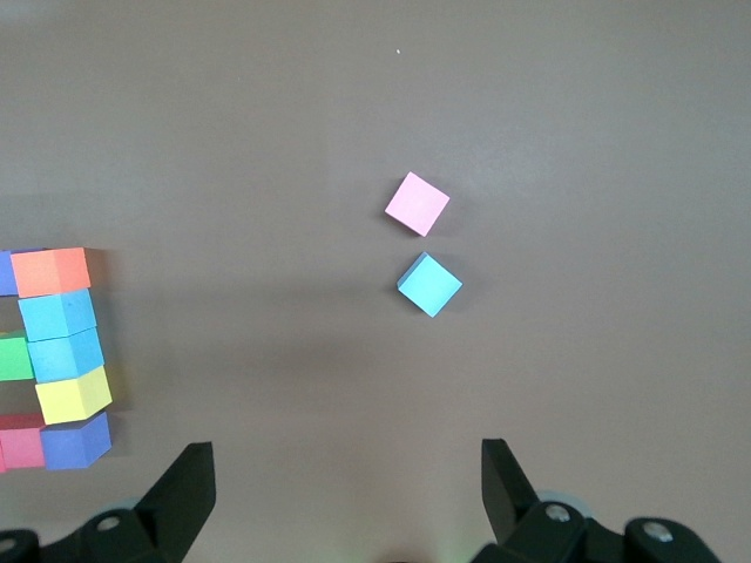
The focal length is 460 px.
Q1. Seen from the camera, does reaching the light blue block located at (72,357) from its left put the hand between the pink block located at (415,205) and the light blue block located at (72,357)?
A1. no

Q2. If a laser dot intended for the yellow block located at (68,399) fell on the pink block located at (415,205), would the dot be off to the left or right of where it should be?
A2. right

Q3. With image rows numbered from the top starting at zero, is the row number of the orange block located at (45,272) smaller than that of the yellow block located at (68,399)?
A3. yes

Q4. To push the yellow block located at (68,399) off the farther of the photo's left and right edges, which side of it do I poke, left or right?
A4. left

